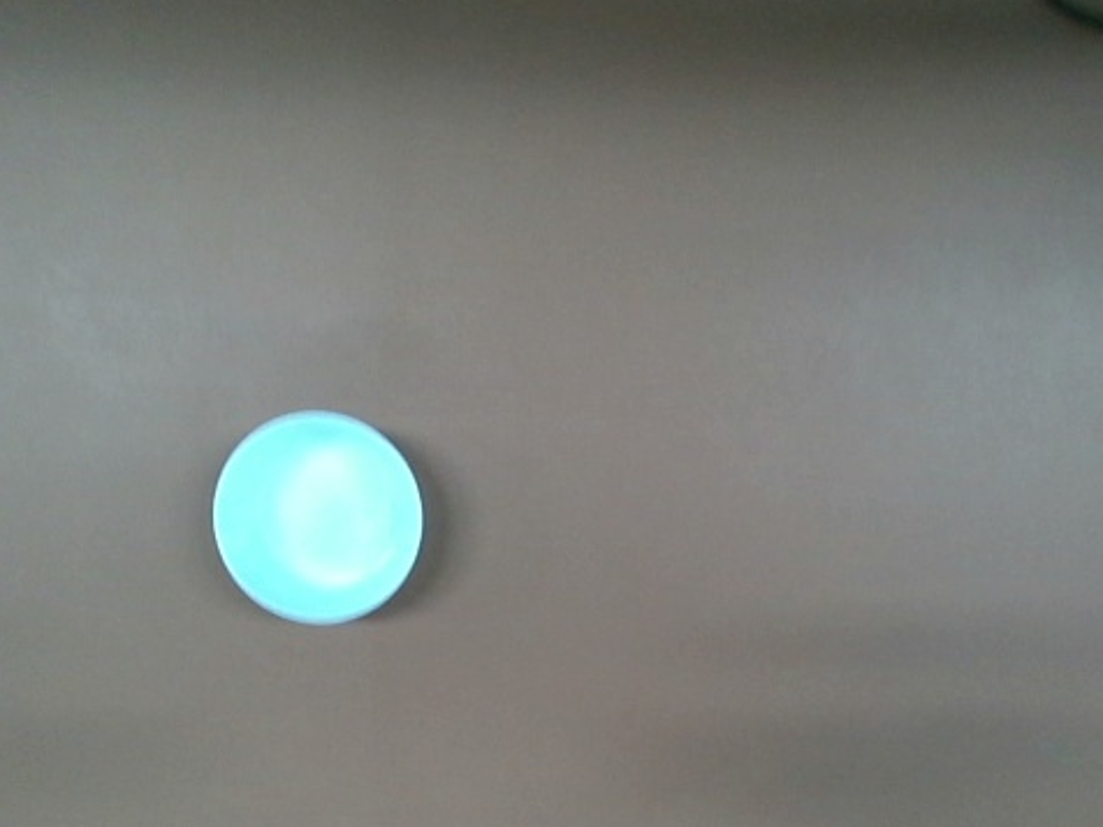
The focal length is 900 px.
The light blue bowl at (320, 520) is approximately 12.2 cm in width.
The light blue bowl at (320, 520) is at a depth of 54.9 cm.
